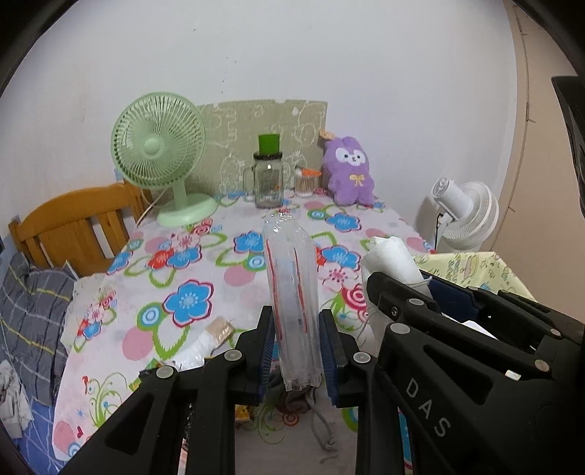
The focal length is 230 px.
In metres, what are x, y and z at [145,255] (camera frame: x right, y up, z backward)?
(-0.313, 0.000, -0.397)

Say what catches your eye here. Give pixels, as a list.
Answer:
- clear packet [290, 292]

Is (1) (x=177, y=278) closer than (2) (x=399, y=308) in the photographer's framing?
No

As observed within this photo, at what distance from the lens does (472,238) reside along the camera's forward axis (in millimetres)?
595

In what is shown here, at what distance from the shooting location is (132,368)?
0.679 ft

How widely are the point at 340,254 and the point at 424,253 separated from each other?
0.19m

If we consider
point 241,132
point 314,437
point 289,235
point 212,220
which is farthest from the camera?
point 241,132

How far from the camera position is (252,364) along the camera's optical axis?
0.237 feet

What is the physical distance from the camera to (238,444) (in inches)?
6.22

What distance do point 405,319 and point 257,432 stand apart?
0.20 m

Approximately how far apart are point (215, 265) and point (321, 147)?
1.584 ft

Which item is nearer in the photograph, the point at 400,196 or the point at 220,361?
the point at 220,361

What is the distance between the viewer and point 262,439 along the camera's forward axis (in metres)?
0.17

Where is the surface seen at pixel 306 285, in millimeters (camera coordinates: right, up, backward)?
(6, -16, -119)

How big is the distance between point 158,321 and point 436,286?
33.3 cm

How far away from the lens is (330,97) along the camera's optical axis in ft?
1.75

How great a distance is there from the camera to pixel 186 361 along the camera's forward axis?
209 mm

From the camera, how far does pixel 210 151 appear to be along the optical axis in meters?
0.57
